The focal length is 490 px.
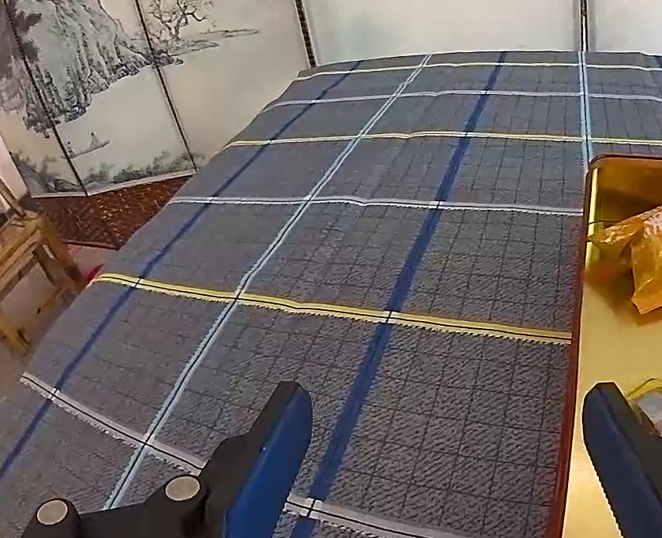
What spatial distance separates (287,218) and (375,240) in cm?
8.4

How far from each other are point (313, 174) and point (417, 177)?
0.096 meters

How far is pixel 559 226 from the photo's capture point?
276 mm

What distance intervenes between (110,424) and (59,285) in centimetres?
177.1

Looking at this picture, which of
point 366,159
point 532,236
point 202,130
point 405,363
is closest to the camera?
point 405,363

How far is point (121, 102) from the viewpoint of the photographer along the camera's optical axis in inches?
48.11

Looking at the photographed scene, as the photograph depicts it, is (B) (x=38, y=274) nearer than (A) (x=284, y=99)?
No

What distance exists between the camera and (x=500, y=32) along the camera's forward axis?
70.0 centimetres

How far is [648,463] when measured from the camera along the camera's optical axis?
0.069 metres

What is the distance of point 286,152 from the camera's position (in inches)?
18.43

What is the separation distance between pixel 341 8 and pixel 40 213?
1.388 meters

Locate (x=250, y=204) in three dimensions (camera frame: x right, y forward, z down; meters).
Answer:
(-0.068, 0.401, -0.053)

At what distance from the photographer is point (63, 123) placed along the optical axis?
1.342 meters

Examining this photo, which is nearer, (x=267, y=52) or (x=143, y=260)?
(x=143, y=260)

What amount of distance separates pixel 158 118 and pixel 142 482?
118.6 cm

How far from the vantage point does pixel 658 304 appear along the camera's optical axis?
199 millimetres

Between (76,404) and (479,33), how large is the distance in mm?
767

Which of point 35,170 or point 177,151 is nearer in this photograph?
point 177,151

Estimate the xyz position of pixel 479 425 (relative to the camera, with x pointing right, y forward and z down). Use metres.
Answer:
(0.061, 0.193, 0.068)

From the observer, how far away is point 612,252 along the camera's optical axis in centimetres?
22.2

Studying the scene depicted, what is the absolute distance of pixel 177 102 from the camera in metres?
1.160

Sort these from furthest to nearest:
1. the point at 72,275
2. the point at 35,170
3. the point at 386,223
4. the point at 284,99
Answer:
the point at 72,275 → the point at 35,170 → the point at 284,99 → the point at 386,223

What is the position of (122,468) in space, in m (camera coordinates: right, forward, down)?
(-0.116, 0.226, 0.102)
